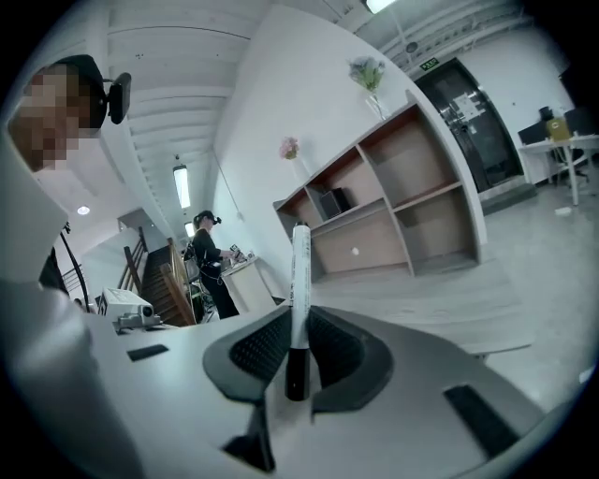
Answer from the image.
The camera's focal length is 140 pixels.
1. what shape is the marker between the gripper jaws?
long thin cylinder
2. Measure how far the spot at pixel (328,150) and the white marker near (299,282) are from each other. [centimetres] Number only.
69.7
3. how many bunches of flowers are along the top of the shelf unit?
two
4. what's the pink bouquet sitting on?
It's on top of the wooden shelf unit.
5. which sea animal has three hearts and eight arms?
an octopus
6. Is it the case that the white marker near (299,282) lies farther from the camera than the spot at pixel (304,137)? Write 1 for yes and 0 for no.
0
